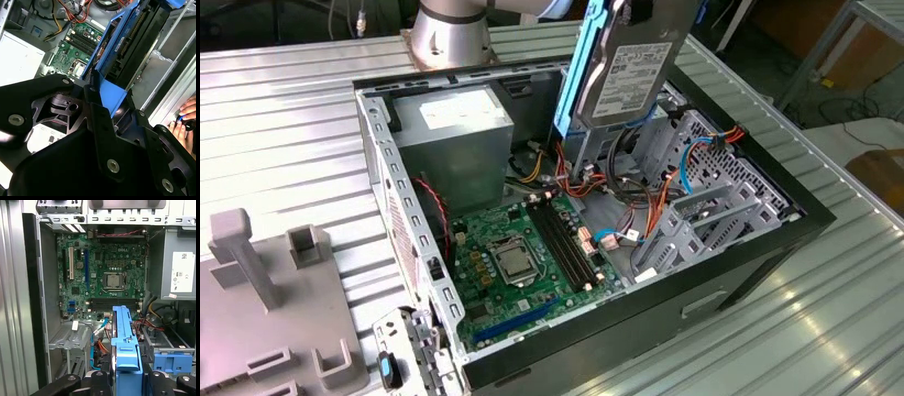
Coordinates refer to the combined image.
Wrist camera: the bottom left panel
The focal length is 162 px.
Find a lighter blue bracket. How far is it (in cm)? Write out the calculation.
Location: (173, 361)
Endpoints: (153, 363), (191, 364)
Apparent span = √((191 − 153)² + (364 − 363)²) = 38 px
Physical span ≈ 8.2 cm
Depth = focal length × physical span ÷ apparent span = 162 × 8.2 ÷ 38 = 35.0 cm
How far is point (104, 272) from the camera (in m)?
0.45
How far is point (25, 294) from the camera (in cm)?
48.8
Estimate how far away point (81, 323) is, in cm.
48.7
